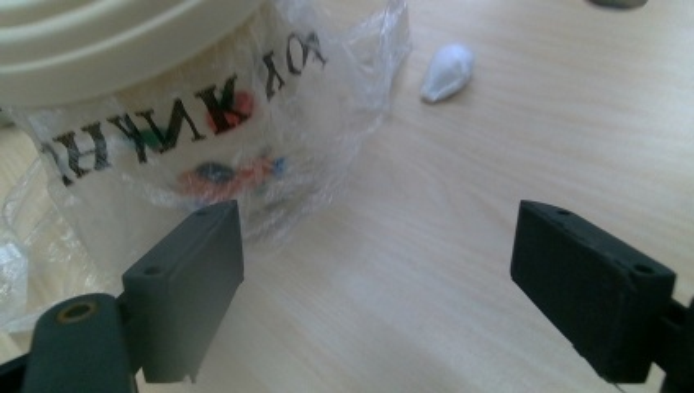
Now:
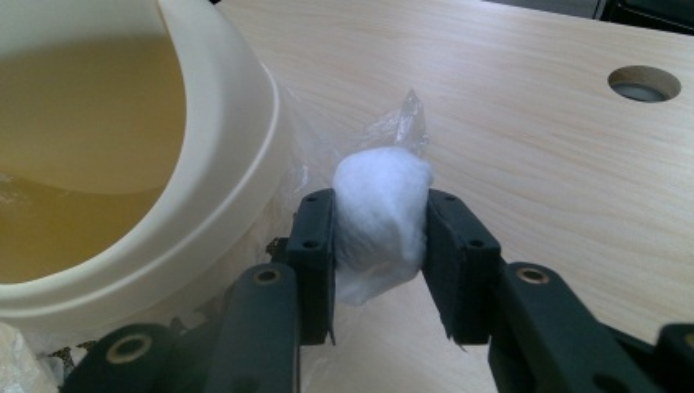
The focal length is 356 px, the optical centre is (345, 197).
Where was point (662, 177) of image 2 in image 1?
[628, 70]
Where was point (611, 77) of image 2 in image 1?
out of view
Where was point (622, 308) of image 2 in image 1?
[589, 172]
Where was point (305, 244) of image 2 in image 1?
on the gripper
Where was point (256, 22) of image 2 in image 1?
out of view
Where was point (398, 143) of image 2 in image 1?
[383, 37]
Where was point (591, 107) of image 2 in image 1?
[567, 16]
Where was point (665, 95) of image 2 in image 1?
[635, 9]
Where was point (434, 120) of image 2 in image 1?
[418, 30]
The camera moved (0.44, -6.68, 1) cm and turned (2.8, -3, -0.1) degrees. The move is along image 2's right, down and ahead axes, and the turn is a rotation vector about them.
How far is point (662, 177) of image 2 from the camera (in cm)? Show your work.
Match in image 1: (628, 70)
Lens distortion: small
Without the rotation = (628, 70) rotated by (-2.8, 3, 0.1) degrees = (655, 85)
Parallax in y = 85 - 177 = -92 px
Pixels from centre = 85 - 197 = -112 px
Depth = (focal length * move down - pixels from centre * move ahead) / parallax = (356 * (-6.68) - (-112) * 1) / (-92) = (-2378.08 - (-112)) / (-92) = -2266.08 / (-92) = 24.6 cm
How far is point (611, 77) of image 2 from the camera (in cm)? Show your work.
Match in image 1: out of view, so can't triangulate
Depth: about 31.7 cm
